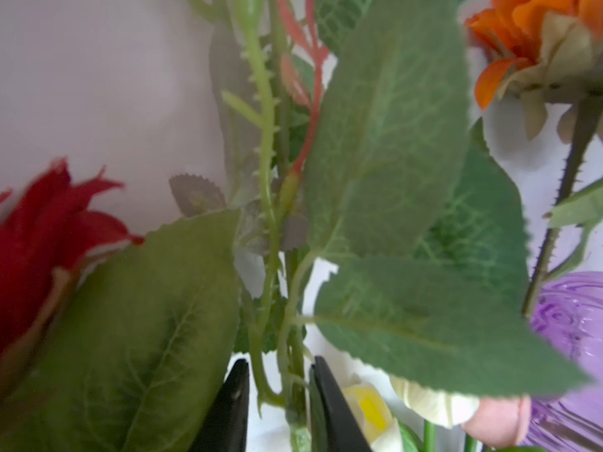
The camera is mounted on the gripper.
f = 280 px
Need depth of pixel 388,432 from the camera.
(A) 0.10 meters (B) 0.06 meters
Answer: (A) 0.10 meters
Assess if pixel 120,37 is at a larger distance from the camera than pixel 593,69.
(A) No (B) Yes
Answer: (A) No
Estimate depth: pixel 59,84.
(A) 0.04 meters (B) 0.07 meters
Answer: (B) 0.07 meters
distance camera pixel 135,45
(A) 0.28 meters (B) 0.04 meters (C) 0.08 meters (D) 0.15 meters
Answer: (C) 0.08 meters
Where along the depth axis is pixel 69,44, counting from the camera?
(A) 0.02 meters (B) 0.03 meters (C) 0.07 meters (D) 0.04 meters
Answer: (C) 0.07 meters
Compute the norm of the vector from pixel 135,45 to pixel 0,13.
(A) 0.06 meters (B) 0.03 meters
Answer: (B) 0.03 meters
What's the z-distance of pixel 0,13 from the camera?
(A) 0.04 meters (B) 0.12 meters (C) 0.21 meters (D) 0.07 meters
Answer: (D) 0.07 meters
